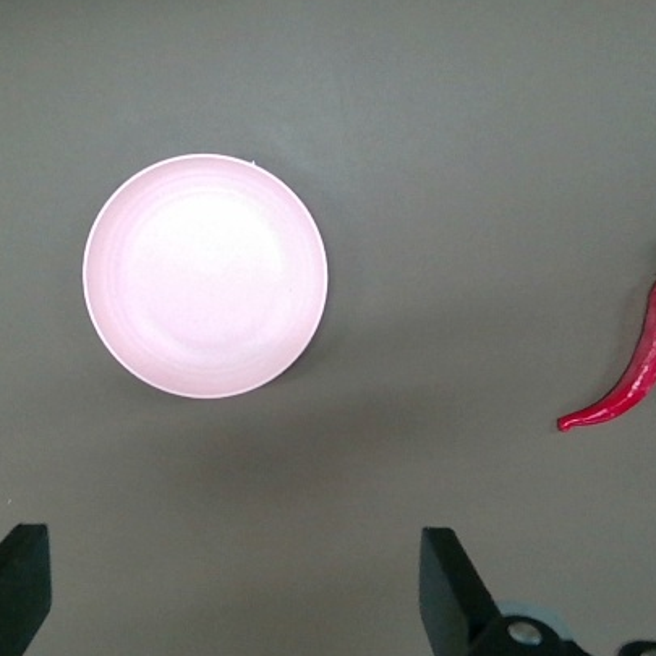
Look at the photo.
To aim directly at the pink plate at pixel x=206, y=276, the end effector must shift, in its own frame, up.
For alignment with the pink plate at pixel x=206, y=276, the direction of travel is left.
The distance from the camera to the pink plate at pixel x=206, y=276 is 20.6 inches.
